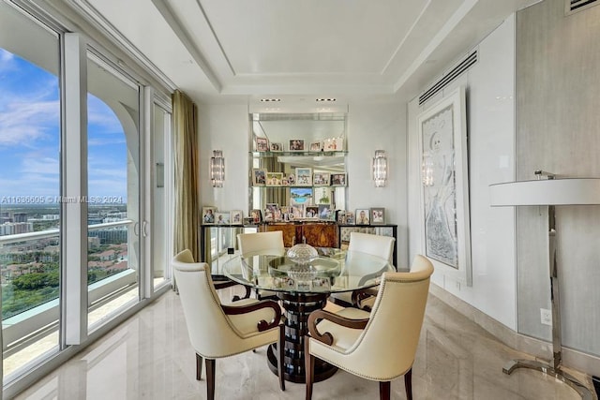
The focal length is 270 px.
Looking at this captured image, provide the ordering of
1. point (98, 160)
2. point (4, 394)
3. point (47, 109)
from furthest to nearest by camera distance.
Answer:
point (98, 160), point (47, 109), point (4, 394)

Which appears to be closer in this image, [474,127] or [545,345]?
[545,345]

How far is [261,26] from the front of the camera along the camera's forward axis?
2.75m

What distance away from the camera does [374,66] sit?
142 inches

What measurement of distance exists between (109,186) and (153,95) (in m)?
1.35

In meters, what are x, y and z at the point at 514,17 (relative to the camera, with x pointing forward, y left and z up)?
(2.36, -1.88, 1.60)

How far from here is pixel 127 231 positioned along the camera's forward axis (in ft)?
10.9

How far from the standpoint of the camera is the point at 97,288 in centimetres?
289

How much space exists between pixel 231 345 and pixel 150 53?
121 inches

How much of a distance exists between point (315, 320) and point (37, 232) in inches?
89.5

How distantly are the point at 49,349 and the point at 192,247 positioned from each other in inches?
78.7

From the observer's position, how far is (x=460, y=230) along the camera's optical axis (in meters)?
2.99

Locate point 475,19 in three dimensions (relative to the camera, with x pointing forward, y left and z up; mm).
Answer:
(2428, -1588, 1634)

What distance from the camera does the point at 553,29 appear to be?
218cm

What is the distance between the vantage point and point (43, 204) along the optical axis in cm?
215

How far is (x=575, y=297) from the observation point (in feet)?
6.90

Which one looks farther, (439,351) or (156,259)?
(156,259)

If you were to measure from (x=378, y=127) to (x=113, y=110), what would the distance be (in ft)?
12.4

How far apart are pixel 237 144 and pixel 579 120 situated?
406cm

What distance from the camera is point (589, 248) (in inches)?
80.6

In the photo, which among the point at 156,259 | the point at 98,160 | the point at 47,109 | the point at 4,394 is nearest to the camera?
the point at 4,394

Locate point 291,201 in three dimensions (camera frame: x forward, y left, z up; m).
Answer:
(4.67, 0.15, -0.03)
